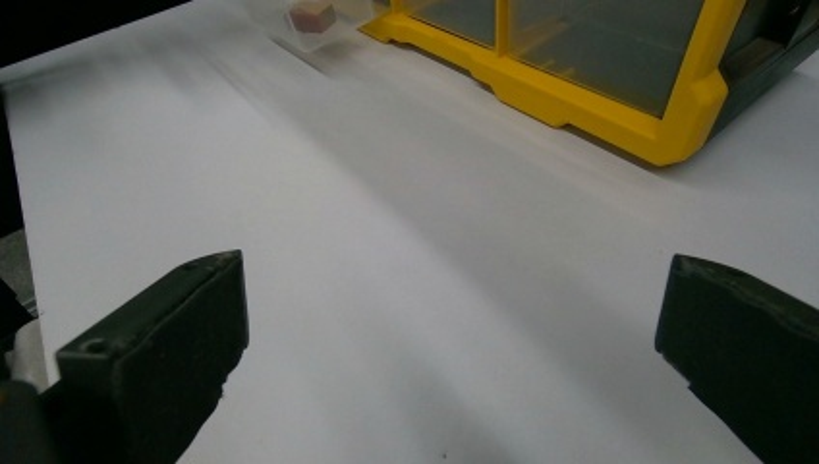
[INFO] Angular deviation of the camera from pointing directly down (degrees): 41
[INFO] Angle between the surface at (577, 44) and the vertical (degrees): 0
